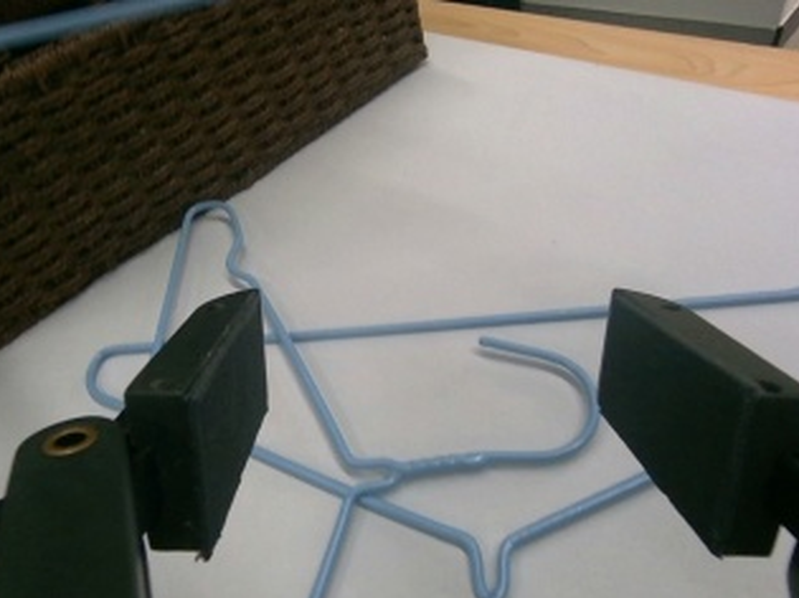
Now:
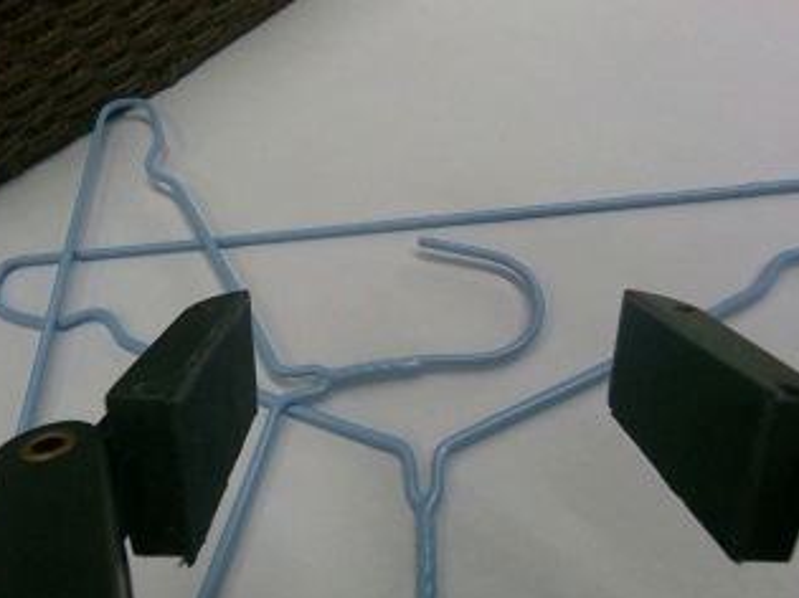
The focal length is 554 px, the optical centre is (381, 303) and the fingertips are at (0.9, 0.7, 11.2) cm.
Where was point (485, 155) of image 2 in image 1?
[540, 258]
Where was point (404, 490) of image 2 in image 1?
[471, 584]
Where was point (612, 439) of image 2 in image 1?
[672, 541]
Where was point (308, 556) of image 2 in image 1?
out of view
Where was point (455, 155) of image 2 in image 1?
[511, 257]
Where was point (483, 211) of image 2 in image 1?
[540, 312]
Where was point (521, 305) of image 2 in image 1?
[578, 405]
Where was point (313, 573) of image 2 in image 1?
out of view
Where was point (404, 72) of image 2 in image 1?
[461, 177]
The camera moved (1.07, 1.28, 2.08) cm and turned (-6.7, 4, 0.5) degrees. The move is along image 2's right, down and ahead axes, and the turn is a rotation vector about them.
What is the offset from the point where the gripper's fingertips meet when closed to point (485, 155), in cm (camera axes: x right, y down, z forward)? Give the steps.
In image 1: (540, 258)
Lens distortion: small
Without the rotation = (540, 258) rotated by (6.7, -4, -0.5) degrees = (500, 192)
Parallax in y = 192 - 155 = 37 px
Pixels from centre = 192 - 303 = -111 px
Depth = (focal length · move down - pixels from centre · move ahead) / parallax = (554 · 1.28 - (-111) · 2.08) / 37 = (709.12 - (-230.88)) / 37 = 940 / 37 = 25.4 cm
Right of the camera = (x - centre x) · depth / focal length = (485 - 381) · 25.4 / 554 = 4.8 cm
Down from the camera = (y - centre y) · depth / focal length = (155 - 303) · 25.4 / 554 = -6.8 cm
From the fingertips = (right, down, depth) - fingertips = (4.8, -6.8, 25.4) - (0.9, 0.7, 11.2) = (3.9, -7.5, 14.2) cm
Would closing now pinch that exact spot? no
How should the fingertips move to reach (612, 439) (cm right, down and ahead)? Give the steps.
In image 1: (672, 541)
Lens distortion: small, but there's too little parallax to triangulate reliably
Depth by eye ≈ 17.4 cm
Right of the camera = (x - centre x) · depth / focal length = (612 - 381) · 17.4 / 554 = 7.3 cm
Down from the camera = (y - centre y) · depth / focal length = (439 - 303) · 17.4 / 554 = 4.3 cm
From the fingertips = (right, down, depth) - fingertips = (7.3, 4.3, 17.4) - (0.9, 0.7, 11.2) = (6.4, 3.6, 6.2) cm
Would closing now pinch that exact spot? no
